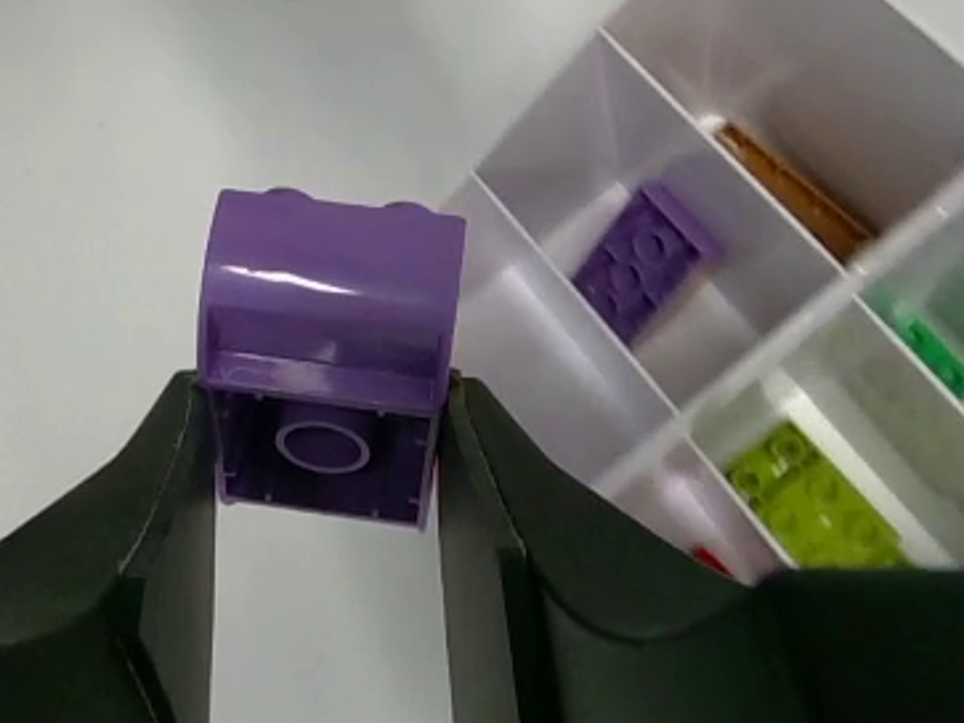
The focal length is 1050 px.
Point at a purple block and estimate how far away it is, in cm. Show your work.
Location: (327, 299)
Opposite edges: (200, 339), (448, 369)
Size in pixels = √((448 − 200)² + (369 − 339)²) = 250 px
Physical size ≈ 3.1 cm
Distance = focal length × physical size ÷ size in pixels = 1050 × 3.1 ÷ 250 = 13.0 cm
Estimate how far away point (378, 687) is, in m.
0.36
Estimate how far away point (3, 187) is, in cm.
46.5
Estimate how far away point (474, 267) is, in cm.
37.1
